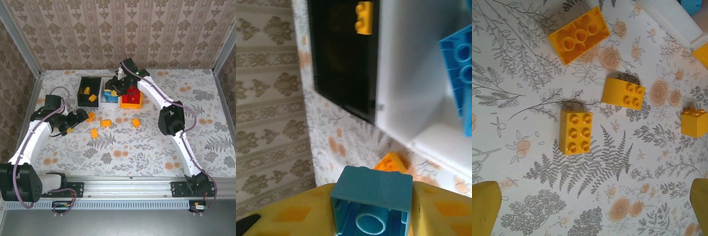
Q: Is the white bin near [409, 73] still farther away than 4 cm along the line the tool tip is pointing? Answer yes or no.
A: yes
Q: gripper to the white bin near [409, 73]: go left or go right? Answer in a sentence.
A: Compared with the jaws, the white bin near [409, 73] is off to the right.
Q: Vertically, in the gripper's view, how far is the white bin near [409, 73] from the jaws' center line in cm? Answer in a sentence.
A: According to the wrist camera, the white bin near [409, 73] sits relative to the claw's center line at 4.1 cm up.
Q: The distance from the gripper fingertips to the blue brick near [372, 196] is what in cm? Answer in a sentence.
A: The Euclidean distance from the gripper fingertips to the blue brick near [372, 196] is 1.6 cm.
